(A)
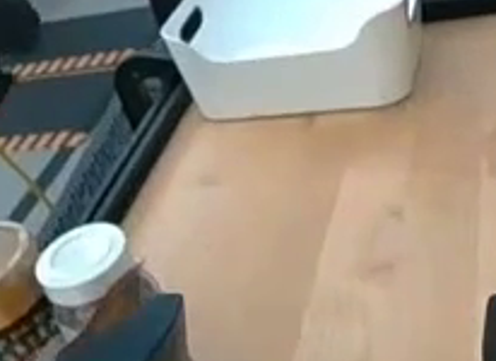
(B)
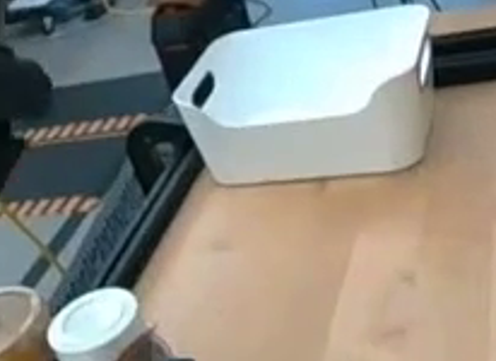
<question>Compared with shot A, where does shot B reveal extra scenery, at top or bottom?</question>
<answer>top</answer>
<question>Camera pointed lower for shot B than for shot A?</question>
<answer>no</answer>
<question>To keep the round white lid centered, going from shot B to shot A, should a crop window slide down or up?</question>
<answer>up</answer>
